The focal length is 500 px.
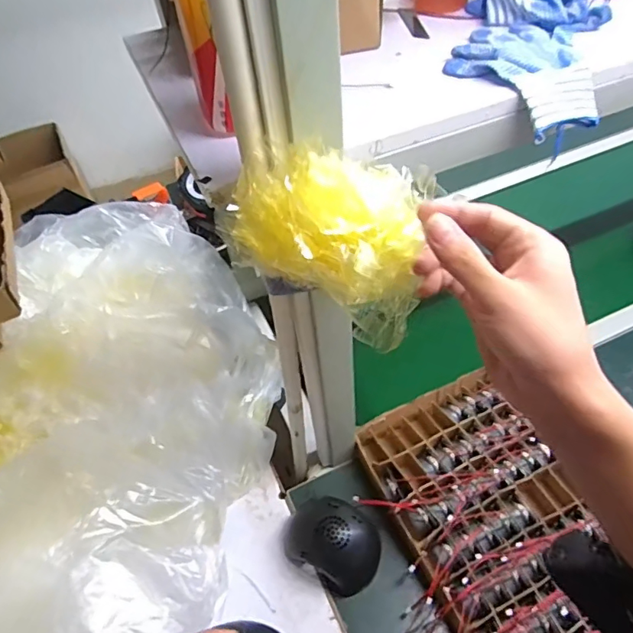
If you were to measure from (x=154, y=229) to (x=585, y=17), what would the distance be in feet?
2.363

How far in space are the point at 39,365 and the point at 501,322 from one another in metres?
0.716

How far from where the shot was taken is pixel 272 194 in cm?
33.0

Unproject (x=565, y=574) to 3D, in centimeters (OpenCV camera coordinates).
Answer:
(15.6, 16.2, 31.4)

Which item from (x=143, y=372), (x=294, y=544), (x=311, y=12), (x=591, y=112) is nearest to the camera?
(x=311, y=12)

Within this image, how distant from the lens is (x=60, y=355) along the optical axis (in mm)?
758

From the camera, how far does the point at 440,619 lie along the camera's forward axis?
0.609 metres

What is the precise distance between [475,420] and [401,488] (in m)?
0.157

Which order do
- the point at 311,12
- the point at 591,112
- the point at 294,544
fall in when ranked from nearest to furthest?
the point at 311,12 < the point at 591,112 < the point at 294,544

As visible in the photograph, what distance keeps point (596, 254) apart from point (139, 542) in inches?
42.10

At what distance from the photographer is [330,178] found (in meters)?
0.322

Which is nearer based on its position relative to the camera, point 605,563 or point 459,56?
point 605,563

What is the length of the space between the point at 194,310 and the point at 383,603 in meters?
0.526

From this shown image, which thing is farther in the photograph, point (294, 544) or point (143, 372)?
point (143, 372)

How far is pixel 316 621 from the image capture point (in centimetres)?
63.2

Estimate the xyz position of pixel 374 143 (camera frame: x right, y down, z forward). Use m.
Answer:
(0.051, -0.150, 0.433)

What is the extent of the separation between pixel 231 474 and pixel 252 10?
1.929ft

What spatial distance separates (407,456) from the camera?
751 mm

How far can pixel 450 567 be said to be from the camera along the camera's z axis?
0.625m

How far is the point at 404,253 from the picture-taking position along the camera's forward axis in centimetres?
32.0

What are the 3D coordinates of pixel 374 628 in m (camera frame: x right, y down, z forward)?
(0.073, 0.393, 0.630)

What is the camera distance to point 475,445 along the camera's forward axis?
72.6cm

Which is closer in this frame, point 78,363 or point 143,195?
point 78,363
